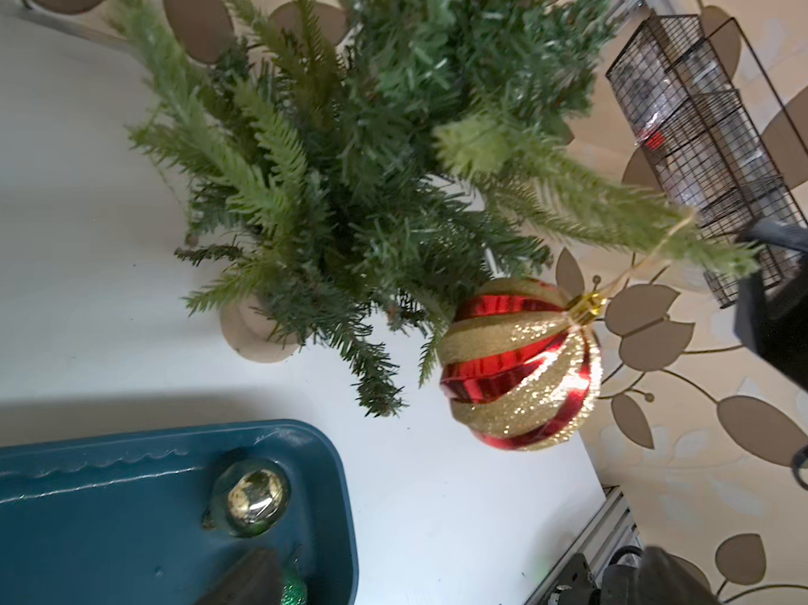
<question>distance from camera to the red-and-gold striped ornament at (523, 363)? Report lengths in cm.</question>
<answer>Approximately 17.7 cm</answer>
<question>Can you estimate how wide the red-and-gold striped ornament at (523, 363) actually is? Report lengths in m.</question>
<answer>Approximately 0.078 m</answer>
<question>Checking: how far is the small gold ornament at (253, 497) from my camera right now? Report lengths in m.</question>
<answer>Approximately 0.301 m</answer>
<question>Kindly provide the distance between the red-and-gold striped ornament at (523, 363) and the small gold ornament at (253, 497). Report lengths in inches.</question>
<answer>Approximately 9.7 in</answer>
